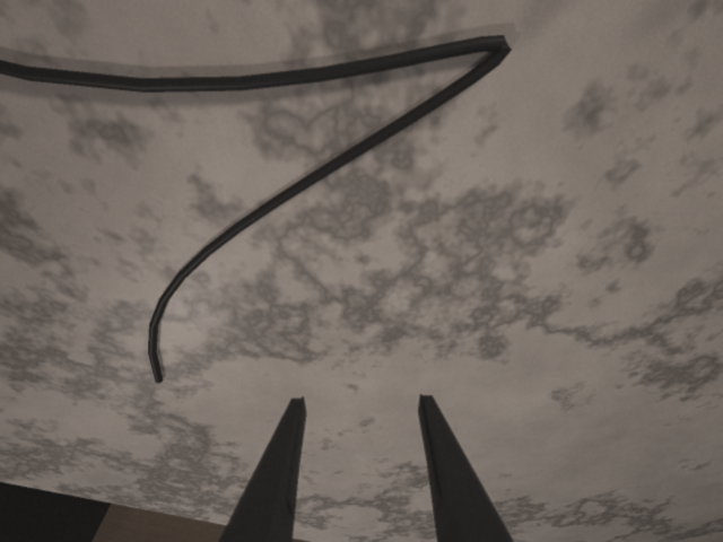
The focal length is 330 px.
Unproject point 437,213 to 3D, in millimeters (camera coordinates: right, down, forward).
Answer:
(37, -28, 159)

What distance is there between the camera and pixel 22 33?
115 mm

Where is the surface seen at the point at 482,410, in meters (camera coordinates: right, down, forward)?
(0.096, 0.110, 0.259)

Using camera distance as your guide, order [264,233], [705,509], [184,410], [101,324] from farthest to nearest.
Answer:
[705,509] → [184,410] → [101,324] → [264,233]

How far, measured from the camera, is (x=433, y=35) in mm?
118

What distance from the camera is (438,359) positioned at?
0.728 feet

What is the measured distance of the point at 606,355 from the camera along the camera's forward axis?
8.79 inches

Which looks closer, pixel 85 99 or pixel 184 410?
pixel 85 99

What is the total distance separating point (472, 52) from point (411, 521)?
18.46 inches

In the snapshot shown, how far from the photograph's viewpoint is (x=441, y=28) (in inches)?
4.59

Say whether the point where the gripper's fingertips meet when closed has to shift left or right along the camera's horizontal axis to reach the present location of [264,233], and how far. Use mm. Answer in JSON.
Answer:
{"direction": "left", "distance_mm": 48}

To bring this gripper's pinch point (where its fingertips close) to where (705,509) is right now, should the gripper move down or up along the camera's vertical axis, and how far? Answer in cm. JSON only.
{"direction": "down", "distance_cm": 24.9}

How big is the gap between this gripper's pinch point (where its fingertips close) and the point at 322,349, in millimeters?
120

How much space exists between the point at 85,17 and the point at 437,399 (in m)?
0.28

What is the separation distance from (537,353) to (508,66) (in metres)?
0.18

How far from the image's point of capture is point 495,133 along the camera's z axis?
138 millimetres

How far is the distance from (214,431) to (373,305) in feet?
0.61

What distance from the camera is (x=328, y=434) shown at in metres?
0.27

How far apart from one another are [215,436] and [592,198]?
0.31 metres

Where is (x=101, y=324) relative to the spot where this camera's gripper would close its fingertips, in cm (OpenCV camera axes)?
(-15.6, -0.7, 9.9)

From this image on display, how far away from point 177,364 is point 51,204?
116 millimetres

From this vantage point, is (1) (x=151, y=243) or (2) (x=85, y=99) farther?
(1) (x=151, y=243)

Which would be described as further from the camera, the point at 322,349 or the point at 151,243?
the point at 322,349

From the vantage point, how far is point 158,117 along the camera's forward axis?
0.13 meters

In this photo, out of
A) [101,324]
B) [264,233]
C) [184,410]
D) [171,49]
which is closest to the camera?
[171,49]

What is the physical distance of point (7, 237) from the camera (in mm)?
161

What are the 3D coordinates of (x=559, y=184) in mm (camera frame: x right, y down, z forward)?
(92, -40, 152)
